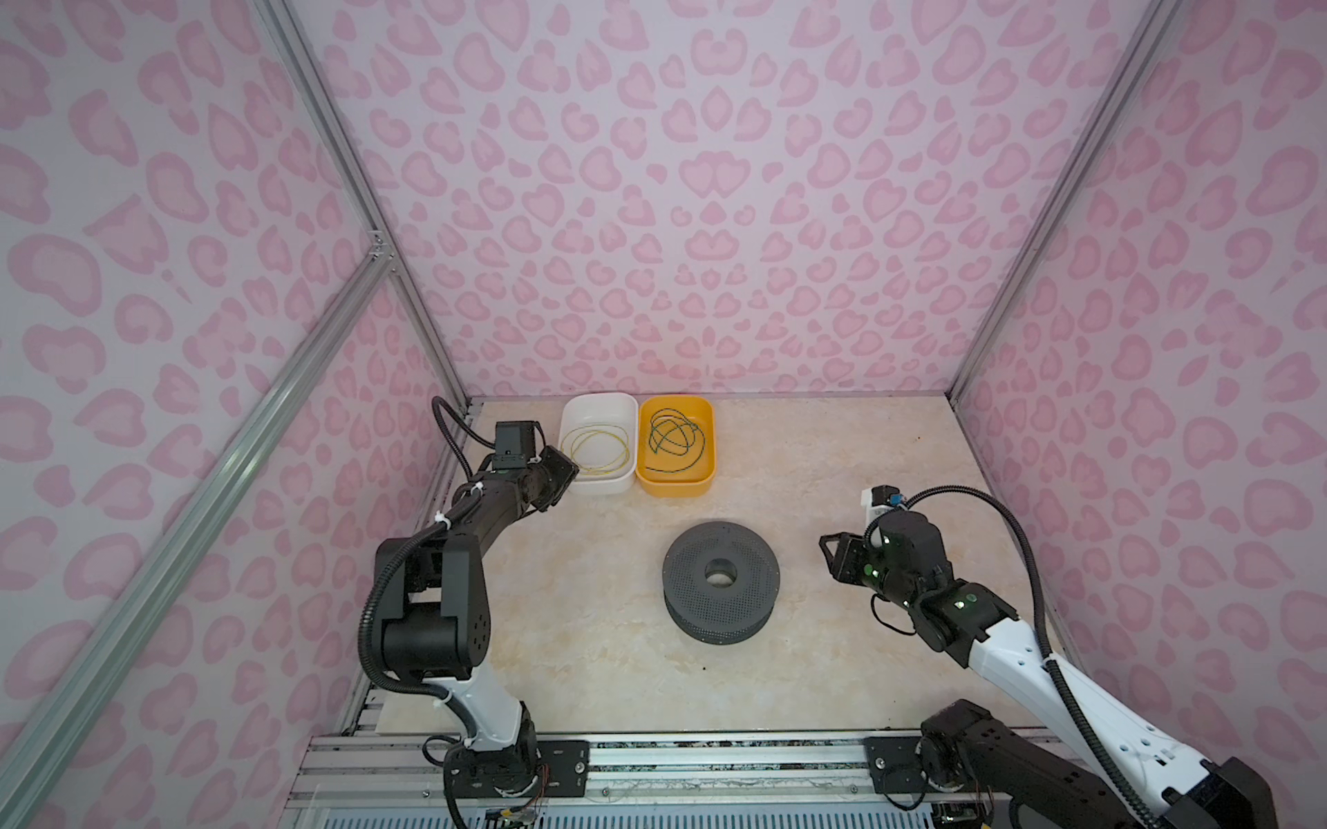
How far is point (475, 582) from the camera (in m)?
0.505
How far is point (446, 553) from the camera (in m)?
0.494
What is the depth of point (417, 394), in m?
1.090
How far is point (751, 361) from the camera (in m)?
1.199
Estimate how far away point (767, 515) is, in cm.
103.0
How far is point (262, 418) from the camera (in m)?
0.668
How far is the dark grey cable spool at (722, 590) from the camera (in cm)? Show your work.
Physical size ~ 17.9 cm
Endpoints: (722, 537), (722, 644)
Size in pixels = 644 - 537 = 107 px
Focal length ~ 520 px
Distance from the camera = focal length * physical size / size in pixels = 520 * 17.9 / 107 = 87.0 cm
